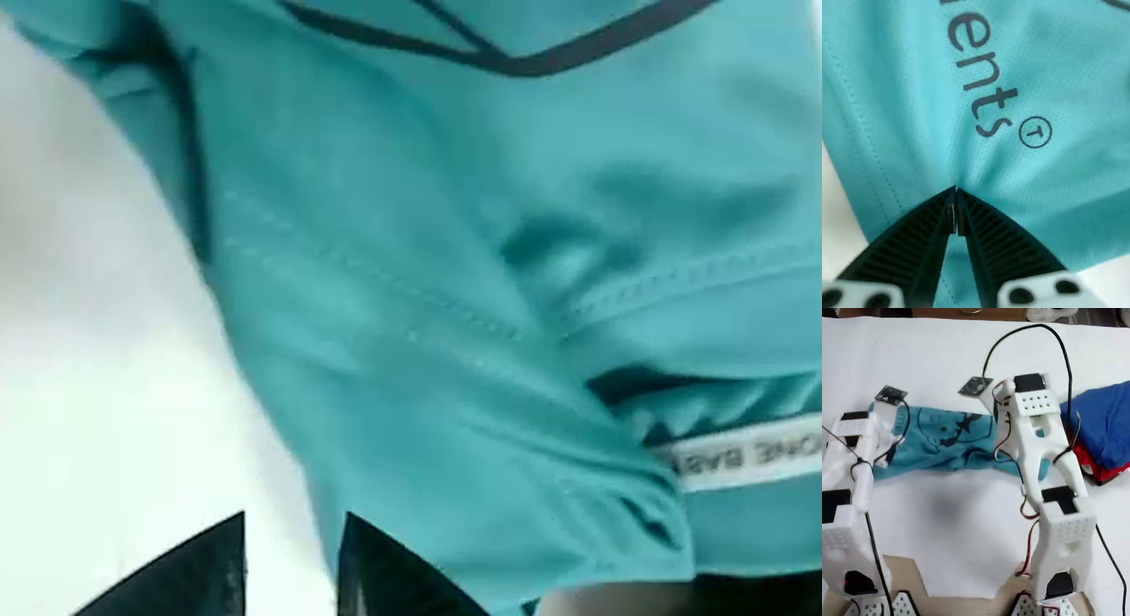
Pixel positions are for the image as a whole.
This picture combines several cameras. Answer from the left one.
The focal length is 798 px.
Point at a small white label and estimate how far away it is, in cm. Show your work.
Pixel: (761, 453)
Opposite edges: (753, 425), (763, 482)
Apparent size = √((763 − 753)² + (482 − 425)²) = 58 px
Physical size ≈ 1.1 cm
Distance = focal length × physical size / apparent size = 798 × 1.1 / 58 = 15.1 cm
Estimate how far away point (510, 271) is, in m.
0.149
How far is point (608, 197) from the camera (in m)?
0.141
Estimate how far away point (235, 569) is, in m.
0.125
